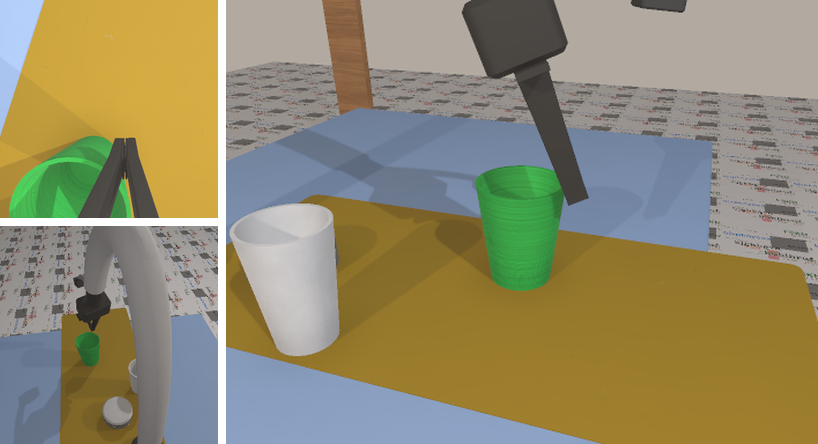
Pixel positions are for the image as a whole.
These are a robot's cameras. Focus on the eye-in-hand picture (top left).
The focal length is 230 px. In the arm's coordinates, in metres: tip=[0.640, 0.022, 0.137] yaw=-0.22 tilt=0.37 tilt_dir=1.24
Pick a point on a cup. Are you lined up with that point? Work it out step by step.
Cup: at (63, 198)
Going straight down, the gripper lands at: (127, 120)
Gap right in the image ≈ -0.060 m
Gap up in the image ≈ -0.065 m
Image right, in the arm's axes = (cos(yaw), sin(yaw)) = (cos(-0.22), sin(-0.22)) = (0.976, -0.218)
Image up, in the arm's axes = (-sin(yaw), cos(yaw)) = (0.218, 0.976)
Move = gap right · image right + gap up · image up = -0.060 · (0.976, -0.218) + (-0.065) · (0.218, 0.976) = (-0.073, -0.050) m
New position = tip + move = (0.640, 0.022) + (-0.073, -0.050) = (0.567, -0.028) m
Distance to move = √((-0.073)² + (-0.050)²) = 0.088 m
Lined up (within 0.02 m)? 0.088 ≥ 0.02, so no
